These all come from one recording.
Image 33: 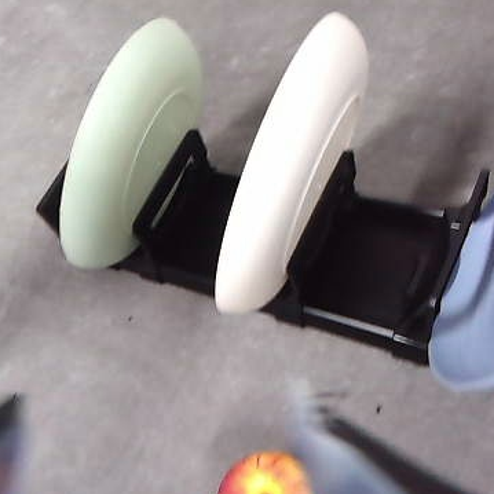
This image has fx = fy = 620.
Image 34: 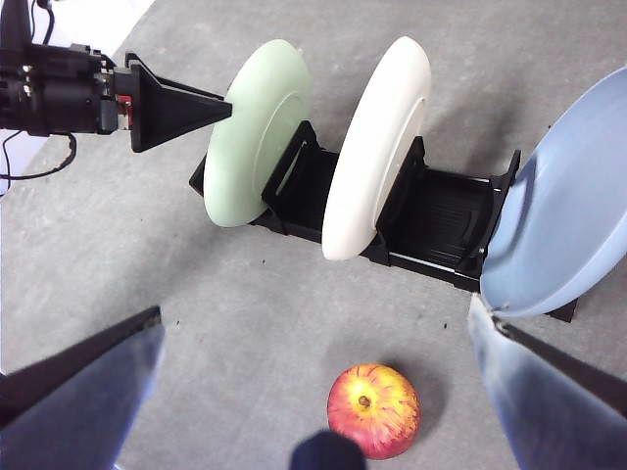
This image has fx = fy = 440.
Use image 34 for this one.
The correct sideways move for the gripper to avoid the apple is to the left.
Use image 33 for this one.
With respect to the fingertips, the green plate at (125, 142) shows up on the left side of the frame.
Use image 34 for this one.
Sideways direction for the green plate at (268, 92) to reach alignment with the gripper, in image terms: right.
